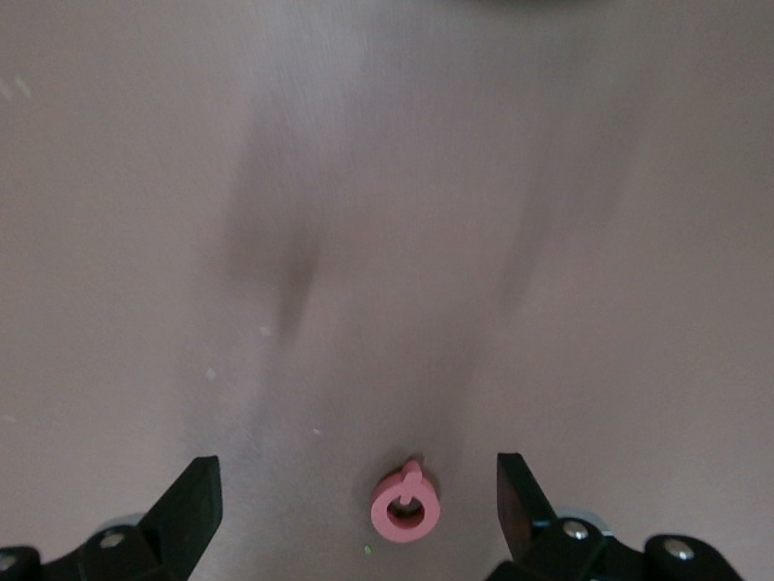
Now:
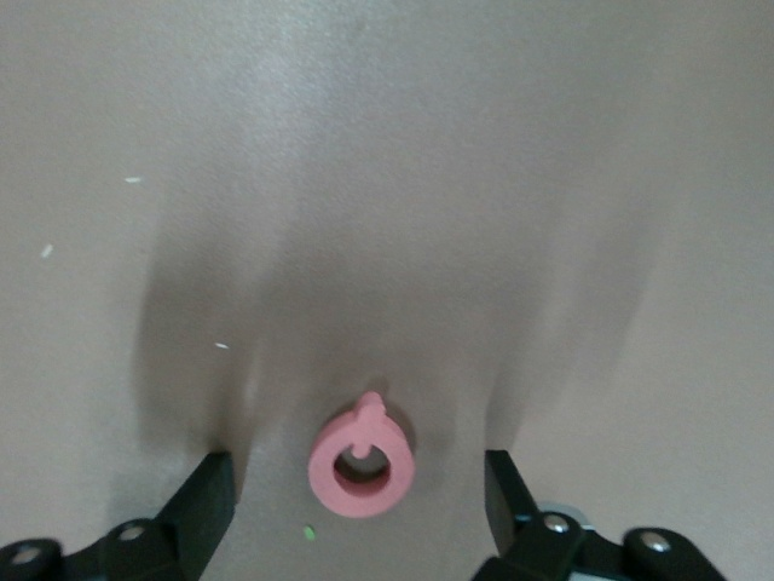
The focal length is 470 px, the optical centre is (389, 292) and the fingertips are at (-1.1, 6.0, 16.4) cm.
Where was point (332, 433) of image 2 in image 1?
[386, 489]
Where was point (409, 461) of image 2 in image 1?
[437, 506]
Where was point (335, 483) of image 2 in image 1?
[388, 520]
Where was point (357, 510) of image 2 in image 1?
[403, 537]
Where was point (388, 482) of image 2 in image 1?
[423, 519]
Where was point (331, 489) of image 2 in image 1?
[386, 524]
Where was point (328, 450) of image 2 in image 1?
[383, 499]
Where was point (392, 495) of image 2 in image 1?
[426, 527]
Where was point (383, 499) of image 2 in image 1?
[420, 529]
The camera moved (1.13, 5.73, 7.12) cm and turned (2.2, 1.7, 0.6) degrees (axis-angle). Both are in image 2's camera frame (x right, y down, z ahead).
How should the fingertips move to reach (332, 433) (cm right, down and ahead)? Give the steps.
In image 1: (386, 489)
Lens distortion: small
With the camera's turn undone = (386, 489) rotated by (-2.2, -1.7, -0.6) degrees = (374, 511)
Shift in y = 511 − 433 = 78 px
Pixels from centre = 511 − 292 = 219 px
Depth = (focal length × move down − pixels from centre × move ahead) / shift = (470 × 5.73 − 219 × 7.12) / 78 = (2693.1 − 1559.28) / 78 = 1133.82 / 78 = 14.5 cm
Right of the camera = (x − centre x) × depth / focal length = (332 − 389) × 14.5 / 470 = -1.8 cm
Down from the camera = (y − centre y) × depth / focal length = (433 − 292) × 14.5 / 470 = 4.3 cm
Offset = (right, down, depth) − fingertips = (-1.8, 4.3, 14.5) − (-1.1, 6.0, 16.4) = (-0.7, -1.7, -1.9) cm
Between the fingers? no
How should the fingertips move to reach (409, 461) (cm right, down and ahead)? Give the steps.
In image 1: (437, 506)
Lens distortion: small
With the camera's turn undone = (437, 506) rotated by (-2.2, -1.7, -0.6) degrees = (426, 527)
Shift in y = 527 − 461 = 66 px
Pixels from centre = 527 − 292 = 235 px
Depth = (focal length × move down − pixels from centre × move ahead) / shift = (470 × 5.73 − 235 × 7.12) / 66 = (2693.1 − 1673.2) / 66 = 1019.9 / 66 = 15.5 cm
Right of the camera = (x − centre x) × depth / focal length = (409 − 389) × 15.5 / 470 = 0.7 cm
Down from the camera = (y − centre y) × depth / focal length = (461 − 292) × 15.5 / 470 = 5.6 cm
Offset = (right, down, depth) − fingertips = (0.7, 5.6, 15.5) − (-1.1, 6.0, 16.4) = (1.8, -0.4, -0.9) cm
Between the fingers? yes
